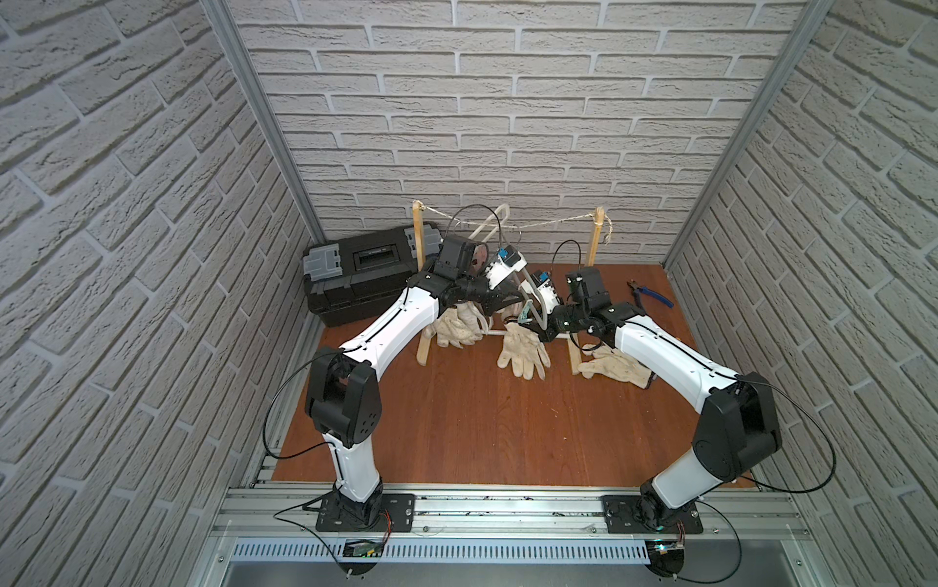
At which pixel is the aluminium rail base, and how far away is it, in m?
(514, 535), 0.748 m
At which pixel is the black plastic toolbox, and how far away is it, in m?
(355, 282), 0.950 m
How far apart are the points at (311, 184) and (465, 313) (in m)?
0.602
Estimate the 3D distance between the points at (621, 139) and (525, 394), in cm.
71.7
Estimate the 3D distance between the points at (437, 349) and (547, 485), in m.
0.444
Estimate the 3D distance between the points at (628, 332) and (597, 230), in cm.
22.8
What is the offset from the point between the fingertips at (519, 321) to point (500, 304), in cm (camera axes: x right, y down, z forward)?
-5.1, -4.2, -8.5
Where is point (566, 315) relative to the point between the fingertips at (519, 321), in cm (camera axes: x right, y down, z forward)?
8.6, -2.0, -11.2
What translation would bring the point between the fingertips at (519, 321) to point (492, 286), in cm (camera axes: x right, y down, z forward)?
-6.7, -8.0, -11.0
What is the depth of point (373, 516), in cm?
67.1
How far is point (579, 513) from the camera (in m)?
0.767
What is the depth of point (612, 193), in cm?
106.7
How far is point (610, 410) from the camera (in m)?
0.909
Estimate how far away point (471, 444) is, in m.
0.850
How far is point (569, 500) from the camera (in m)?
0.786
